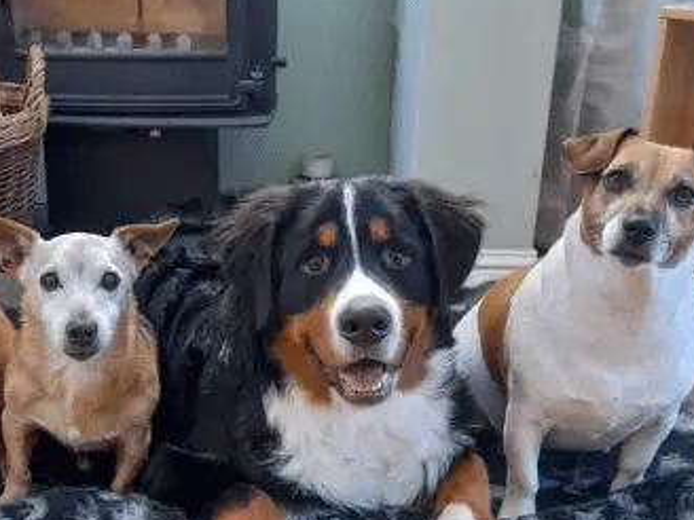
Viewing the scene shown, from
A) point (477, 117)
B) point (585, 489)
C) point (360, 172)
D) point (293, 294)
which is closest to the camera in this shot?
point (293, 294)

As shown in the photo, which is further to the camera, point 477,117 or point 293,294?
point 477,117

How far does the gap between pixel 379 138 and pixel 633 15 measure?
2.80 feet

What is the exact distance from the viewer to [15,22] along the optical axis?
9.57 feet

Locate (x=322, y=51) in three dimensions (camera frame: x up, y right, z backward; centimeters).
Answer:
(62, -8, -338)

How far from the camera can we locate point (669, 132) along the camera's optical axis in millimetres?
2770

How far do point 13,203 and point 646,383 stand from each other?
1.59 metres

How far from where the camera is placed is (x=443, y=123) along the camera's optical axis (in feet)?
9.13

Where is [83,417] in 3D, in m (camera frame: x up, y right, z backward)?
(-0.22, -0.37, -1.56)

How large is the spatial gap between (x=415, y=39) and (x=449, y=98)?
8.7 inches

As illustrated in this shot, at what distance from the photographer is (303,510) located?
1456 millimetres

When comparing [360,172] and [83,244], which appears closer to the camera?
[83,244]

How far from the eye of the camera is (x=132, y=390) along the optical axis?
1586 mm

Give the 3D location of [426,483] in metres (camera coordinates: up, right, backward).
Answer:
(-0.30, 0.11, -1.51)

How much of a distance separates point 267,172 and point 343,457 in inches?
83.1

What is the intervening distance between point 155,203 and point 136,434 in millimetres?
1547

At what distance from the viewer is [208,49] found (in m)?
2.95

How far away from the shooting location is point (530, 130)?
2.80 m

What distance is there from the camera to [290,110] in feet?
11.3

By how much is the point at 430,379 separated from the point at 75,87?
1.75 meters

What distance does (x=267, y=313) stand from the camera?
1.41 m

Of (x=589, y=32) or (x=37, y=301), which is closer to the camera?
(x=37, y=301)

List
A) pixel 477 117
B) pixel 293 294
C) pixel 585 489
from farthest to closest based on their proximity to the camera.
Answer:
pixel 477 117 → pixel 585 489 → pixel 293 294
